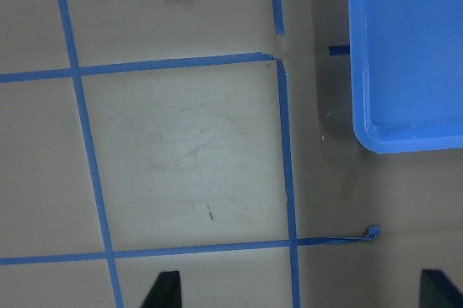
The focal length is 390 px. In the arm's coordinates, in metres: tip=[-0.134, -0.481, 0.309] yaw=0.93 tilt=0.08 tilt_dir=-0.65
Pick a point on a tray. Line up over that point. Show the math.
Tray: at (447, 32)
Going straight down, the gripper lands at: (284, 131)
Offset right in the image ≈ 0.187 m
Offset up in the image ≈ 0.113 m
Image right, in the arm's axes = (cos(yaw), sin(yaw)) = (cos(0.93), sin(0.93)) = (0.598, 0.802)
Image up, in the arm's axes = (-sin(yaw), cos(yaw)) = (-0.802, 0.598)
Move = offset right * image right + offset up * image up = 0.187 * (0.598, 0.802) + 0.113 * (-0.802, 0.598) = (0.021, 0.218) m
Target = tip + move = (-0.134, -0.481) + (0.021, 0.218) = (-0.113, -0.263) m
Distance to move = sqrt(0.021^2 + 0.218^2) = 0.219 m
Already lined up (within 0.02 m)? 0.219 >= 0.02, so no
